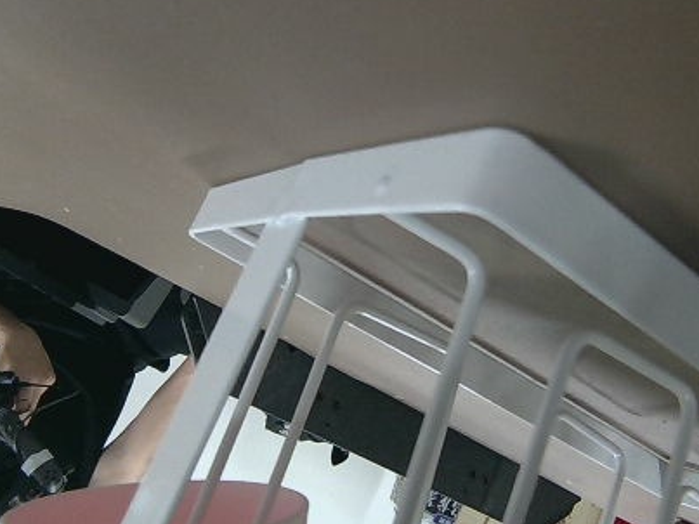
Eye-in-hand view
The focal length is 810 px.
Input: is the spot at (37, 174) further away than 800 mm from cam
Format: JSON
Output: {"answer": false}
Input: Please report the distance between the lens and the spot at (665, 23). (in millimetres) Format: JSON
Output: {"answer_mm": 83}
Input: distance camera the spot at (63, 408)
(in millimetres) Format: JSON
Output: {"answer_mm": 1495}
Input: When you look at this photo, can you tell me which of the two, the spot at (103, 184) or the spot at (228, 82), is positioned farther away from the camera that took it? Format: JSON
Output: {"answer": "spot at (103, 184)"}
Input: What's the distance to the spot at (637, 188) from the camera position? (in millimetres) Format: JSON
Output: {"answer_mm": 119}
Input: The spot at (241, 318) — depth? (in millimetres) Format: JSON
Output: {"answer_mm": 164}
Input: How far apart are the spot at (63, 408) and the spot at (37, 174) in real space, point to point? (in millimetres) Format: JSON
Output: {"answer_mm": 1266}
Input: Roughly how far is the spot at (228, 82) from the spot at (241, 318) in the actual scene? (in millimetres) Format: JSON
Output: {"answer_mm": 47}
